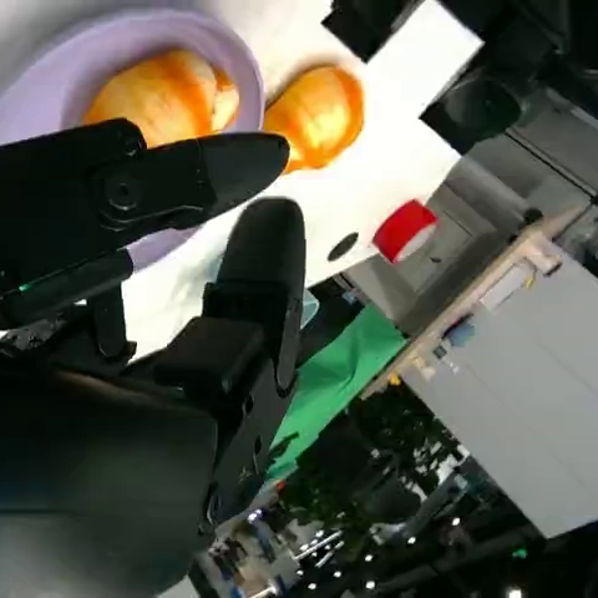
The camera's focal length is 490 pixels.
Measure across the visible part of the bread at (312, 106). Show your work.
True size ≈ 7.4 cm
Edges: (297, 73), (337, 157)
Apparent size = √((337 − 297)² + (157 − 73)²) = 93 px
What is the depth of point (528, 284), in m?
2.081
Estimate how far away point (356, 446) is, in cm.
234.6
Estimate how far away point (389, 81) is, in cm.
44.2
